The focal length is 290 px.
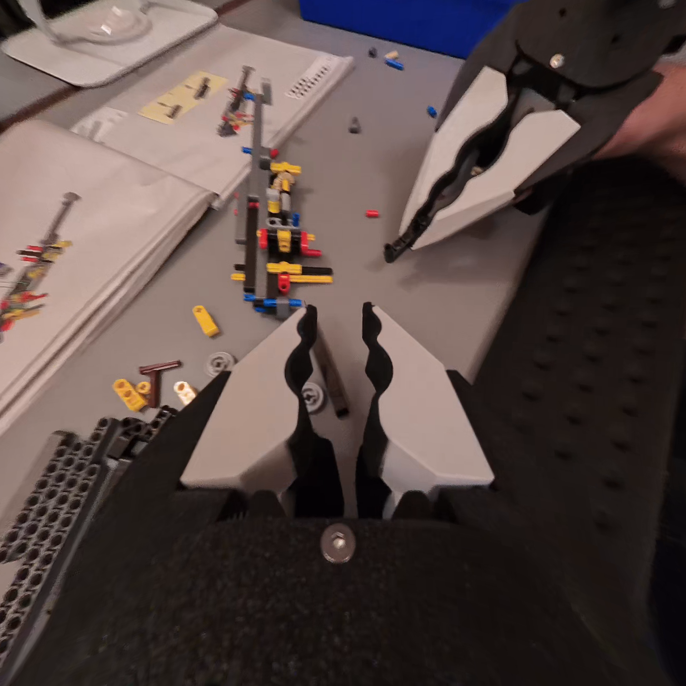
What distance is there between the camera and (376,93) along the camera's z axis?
12.87 inches

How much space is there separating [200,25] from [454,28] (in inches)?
12.92

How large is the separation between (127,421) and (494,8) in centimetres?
51.6

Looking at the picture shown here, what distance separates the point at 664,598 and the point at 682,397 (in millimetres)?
119

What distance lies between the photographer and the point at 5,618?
13.0 centimetres

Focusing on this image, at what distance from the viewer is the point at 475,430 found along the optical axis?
2.95 inches

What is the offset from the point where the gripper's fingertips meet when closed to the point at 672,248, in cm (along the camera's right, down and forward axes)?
(23.9, -5.4, 5.6)

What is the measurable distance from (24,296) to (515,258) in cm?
36.9

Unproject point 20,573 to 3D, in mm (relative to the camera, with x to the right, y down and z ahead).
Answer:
(-155, 111, 138)

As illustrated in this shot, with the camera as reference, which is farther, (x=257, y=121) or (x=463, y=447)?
(x=257, y=121)

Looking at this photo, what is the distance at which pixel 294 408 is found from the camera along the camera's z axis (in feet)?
0.265

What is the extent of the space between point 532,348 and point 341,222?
0.173 metres

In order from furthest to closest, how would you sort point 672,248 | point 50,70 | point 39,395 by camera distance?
point 50,70
point 672,248
point 39,395

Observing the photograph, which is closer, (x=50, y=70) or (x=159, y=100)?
(x=159, y=100)

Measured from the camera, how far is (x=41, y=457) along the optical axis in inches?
6.30

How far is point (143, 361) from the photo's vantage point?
19.2 cm

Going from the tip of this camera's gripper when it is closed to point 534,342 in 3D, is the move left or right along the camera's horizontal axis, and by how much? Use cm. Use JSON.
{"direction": "right", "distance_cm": 11.9}

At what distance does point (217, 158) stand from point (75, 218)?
0.422ft

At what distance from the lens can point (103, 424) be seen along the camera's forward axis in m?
0.170

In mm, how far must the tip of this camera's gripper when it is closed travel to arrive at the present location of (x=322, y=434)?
74

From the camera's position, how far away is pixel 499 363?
7.00 inches

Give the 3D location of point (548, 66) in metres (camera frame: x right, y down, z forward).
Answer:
(0.109, -0.146, 0.152)

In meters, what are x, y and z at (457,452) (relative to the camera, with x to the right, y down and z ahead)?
(0.028, 0.026, 0.069)

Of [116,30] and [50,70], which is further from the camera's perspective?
[116,30]

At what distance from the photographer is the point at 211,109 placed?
0.304 m

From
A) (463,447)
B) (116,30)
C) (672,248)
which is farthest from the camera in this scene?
(116,30)

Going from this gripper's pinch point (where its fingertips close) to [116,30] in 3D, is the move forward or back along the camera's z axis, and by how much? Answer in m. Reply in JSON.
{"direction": "forward", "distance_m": 0.211}
